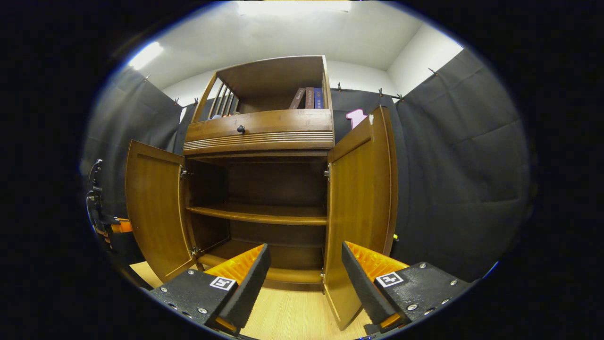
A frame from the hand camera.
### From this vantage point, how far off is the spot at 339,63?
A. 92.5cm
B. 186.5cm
B

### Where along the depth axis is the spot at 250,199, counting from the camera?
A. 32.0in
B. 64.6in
A

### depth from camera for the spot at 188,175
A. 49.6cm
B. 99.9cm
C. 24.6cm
A

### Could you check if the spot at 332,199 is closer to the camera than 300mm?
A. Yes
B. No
B

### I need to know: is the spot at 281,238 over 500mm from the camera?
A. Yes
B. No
A

